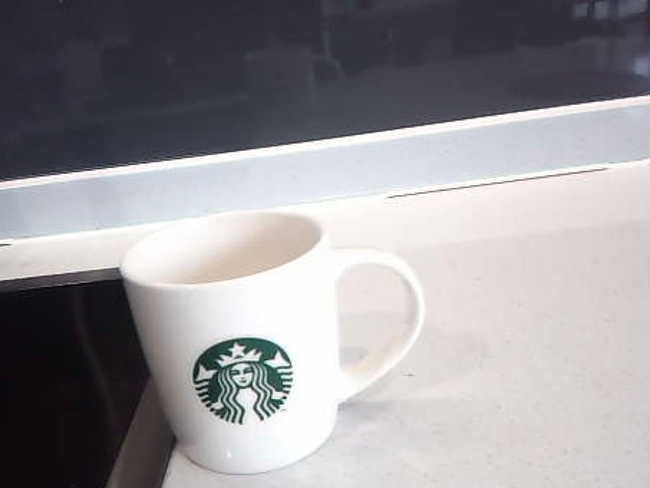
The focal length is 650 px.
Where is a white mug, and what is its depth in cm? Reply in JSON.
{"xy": [230, 292], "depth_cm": 23.4}
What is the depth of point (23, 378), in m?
0.49
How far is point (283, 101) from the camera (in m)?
0.58
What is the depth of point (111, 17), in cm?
55.0
